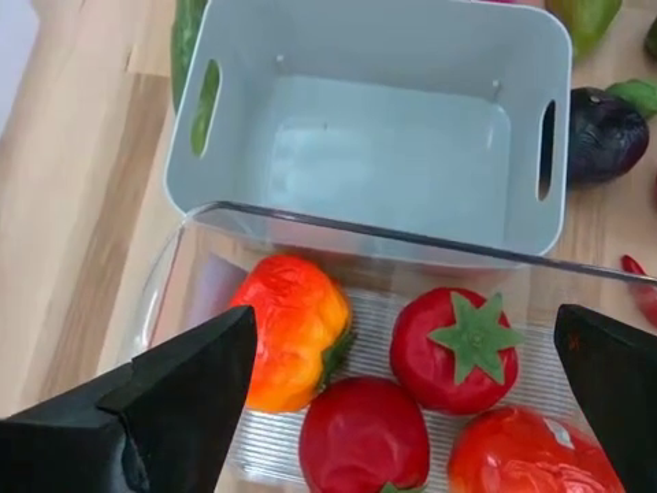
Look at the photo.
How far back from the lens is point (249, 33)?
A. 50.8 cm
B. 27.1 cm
B. 27.1 cm
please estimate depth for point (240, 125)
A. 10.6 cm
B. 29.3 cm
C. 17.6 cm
B. 29.3 cm
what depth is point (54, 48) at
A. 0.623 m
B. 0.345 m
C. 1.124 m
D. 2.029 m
B. 0.345 m
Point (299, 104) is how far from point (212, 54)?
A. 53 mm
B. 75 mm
B. 75 mm
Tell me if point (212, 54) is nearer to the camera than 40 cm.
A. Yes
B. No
A. Yes
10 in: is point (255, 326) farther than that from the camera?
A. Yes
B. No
B. No
